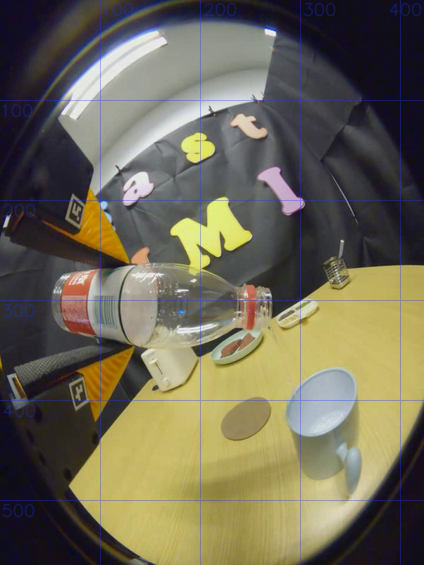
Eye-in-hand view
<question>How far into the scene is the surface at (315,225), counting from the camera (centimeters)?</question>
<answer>About 83.6 centimeters.</answer>
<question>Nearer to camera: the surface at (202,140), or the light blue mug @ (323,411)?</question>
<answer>The light blue mug @ (323,411) is closer.</answer>
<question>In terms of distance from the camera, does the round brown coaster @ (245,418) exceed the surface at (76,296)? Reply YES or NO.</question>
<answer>YES</answer>
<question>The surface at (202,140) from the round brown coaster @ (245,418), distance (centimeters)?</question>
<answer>139.0 centimeters</answer>
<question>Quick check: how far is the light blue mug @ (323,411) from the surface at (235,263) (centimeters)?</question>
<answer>Approximately 78.2 centimeters.</answer>
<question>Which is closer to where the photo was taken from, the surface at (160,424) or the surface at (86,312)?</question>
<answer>The closer one is the surface at (86,312).</answer>
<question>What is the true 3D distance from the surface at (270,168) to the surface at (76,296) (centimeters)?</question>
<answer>They're about 114.4 centimeters apart.</answer>
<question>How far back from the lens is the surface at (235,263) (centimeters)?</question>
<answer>Maybe 86.4 centimeters.</answer>
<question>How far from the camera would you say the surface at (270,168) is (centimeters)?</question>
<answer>I'd estimate 90.6 centimeters.</answer>
